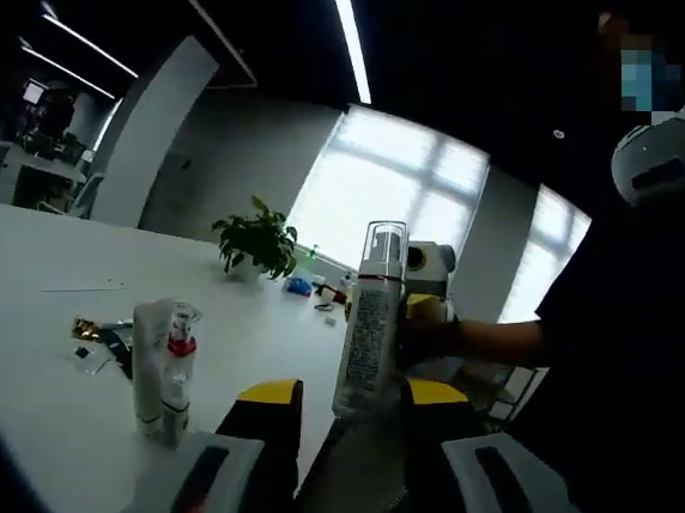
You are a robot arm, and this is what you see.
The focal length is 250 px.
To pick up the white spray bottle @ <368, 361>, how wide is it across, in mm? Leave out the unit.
25
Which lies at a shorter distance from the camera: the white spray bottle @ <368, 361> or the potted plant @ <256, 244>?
white spray bottle
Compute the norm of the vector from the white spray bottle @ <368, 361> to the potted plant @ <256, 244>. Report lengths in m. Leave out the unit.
0.964
